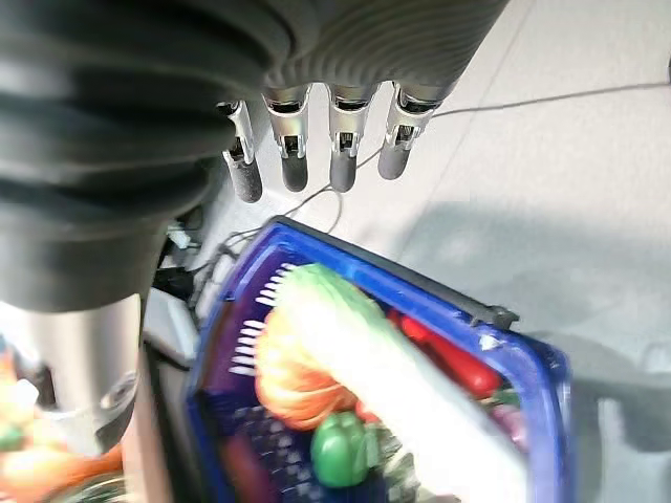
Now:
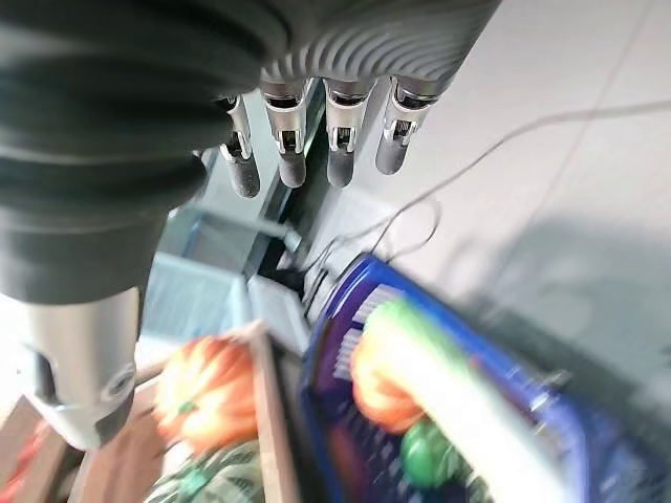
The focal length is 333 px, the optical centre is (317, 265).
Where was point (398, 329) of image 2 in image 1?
[315, 297]
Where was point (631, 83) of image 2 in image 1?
[509, 84]
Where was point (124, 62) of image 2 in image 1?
on the gripper
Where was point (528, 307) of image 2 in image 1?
hidden
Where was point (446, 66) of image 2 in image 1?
on the gripper
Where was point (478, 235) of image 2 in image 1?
[379, 223]
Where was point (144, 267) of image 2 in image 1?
on the gripper
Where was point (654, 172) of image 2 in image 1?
[531, 160]
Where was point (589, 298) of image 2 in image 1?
[482, 274]
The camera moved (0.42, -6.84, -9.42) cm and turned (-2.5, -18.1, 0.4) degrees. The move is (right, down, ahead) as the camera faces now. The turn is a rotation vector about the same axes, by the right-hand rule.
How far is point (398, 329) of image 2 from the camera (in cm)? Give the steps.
Match in image 1: (315, 297)
Lens distortion: small
Without the rotation = (315, 297) rotated by (2.5, 18.1, -0.4) degrees = (424, 283)
Parallax in y = 283 − 329 = -46 px
Pixels from centre = 283 − 265 = 18 px
Depth = (focal length × move down − pixels from centre × move ahead) / parallax = (333 × (-6.84) − 18 × (-9.42)) / (-46) = (-2277.72 − (-169.56)) / (-46) = -2108.16 / (-46) = 45.8 cm
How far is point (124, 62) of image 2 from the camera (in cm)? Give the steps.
Match in image 1: it moves with the camera, so can't triangulate
Estimated depth ≈ 4.5 cm
